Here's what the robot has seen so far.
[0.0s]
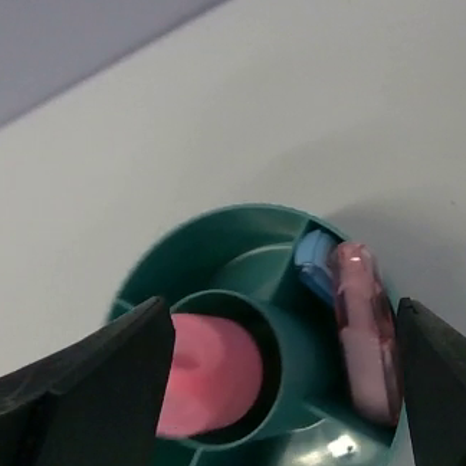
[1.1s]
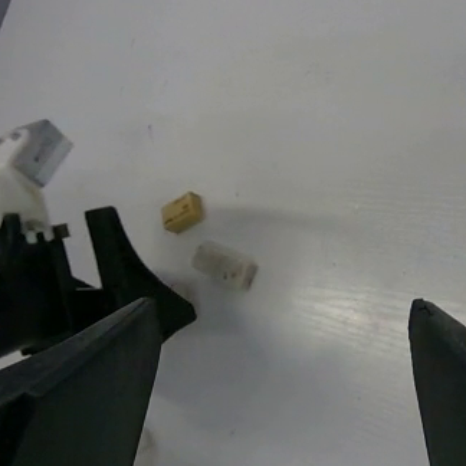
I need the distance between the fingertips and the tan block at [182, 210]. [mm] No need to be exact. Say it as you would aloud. three hundred twenty-three millimetres
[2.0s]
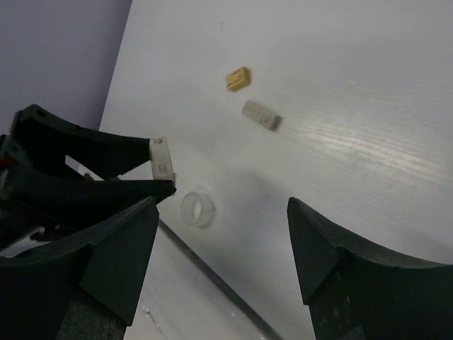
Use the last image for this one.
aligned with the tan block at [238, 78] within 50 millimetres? no
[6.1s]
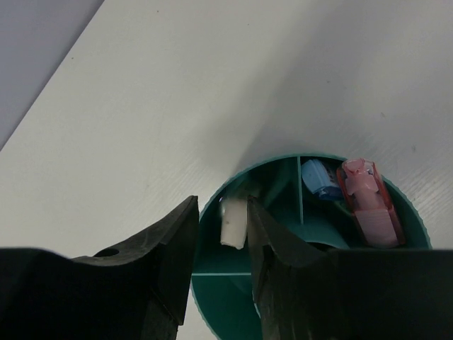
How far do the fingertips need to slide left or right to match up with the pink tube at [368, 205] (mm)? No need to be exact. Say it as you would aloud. right by eighty-five millimetres
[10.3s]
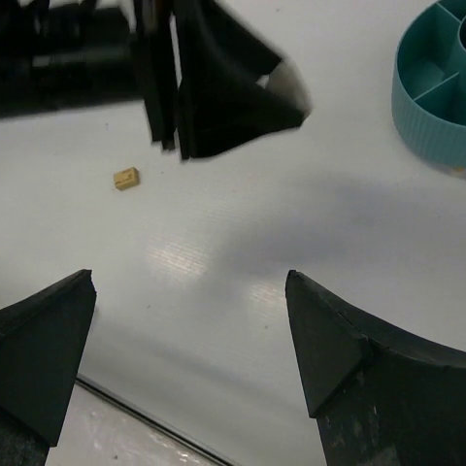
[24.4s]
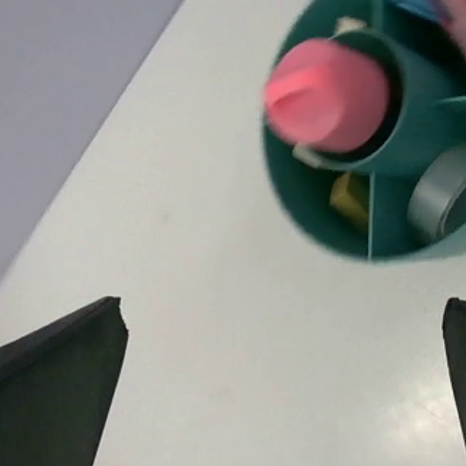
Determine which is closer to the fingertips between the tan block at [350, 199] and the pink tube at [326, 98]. the pink tube
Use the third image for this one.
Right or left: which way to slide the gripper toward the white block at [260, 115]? right
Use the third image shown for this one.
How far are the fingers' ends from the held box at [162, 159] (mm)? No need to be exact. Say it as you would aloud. one hundred thirty-six millimetres
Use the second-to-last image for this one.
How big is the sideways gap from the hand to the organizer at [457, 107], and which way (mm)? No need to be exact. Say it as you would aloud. right by two hundred forty-two millimetres
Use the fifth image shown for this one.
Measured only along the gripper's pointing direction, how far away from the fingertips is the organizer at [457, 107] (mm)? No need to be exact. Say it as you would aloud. two hundred thirty-five millimetres
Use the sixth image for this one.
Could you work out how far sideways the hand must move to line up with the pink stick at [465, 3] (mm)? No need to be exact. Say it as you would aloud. right by seventy-three millimetres
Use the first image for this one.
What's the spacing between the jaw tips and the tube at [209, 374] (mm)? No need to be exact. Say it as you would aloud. fifty millimetres
